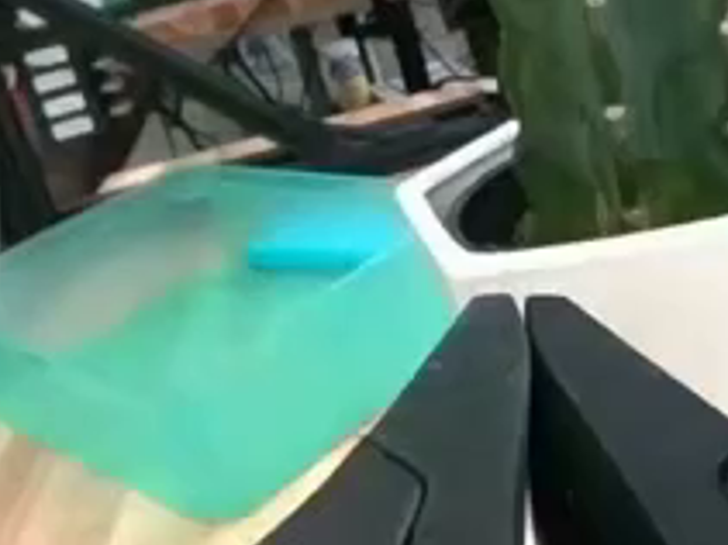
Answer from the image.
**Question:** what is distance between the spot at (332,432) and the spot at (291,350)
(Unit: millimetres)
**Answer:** about 48 mm

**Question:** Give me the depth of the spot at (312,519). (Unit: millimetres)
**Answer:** about 67 mm

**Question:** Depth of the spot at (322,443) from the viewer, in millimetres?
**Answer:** about 475 mm

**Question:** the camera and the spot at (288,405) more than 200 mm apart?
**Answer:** yes

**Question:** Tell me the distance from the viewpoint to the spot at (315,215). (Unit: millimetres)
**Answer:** about 640 mm

